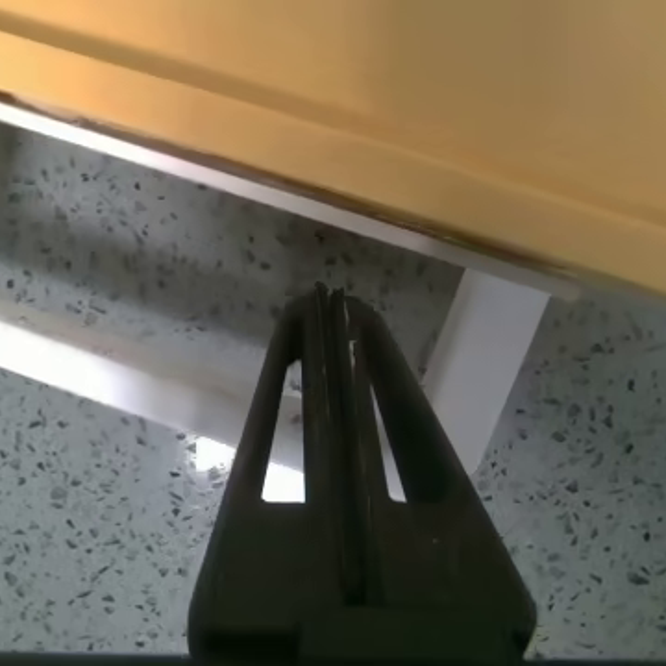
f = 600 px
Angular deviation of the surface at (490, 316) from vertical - 83°
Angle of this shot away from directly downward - 10°
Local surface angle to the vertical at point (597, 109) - 78°
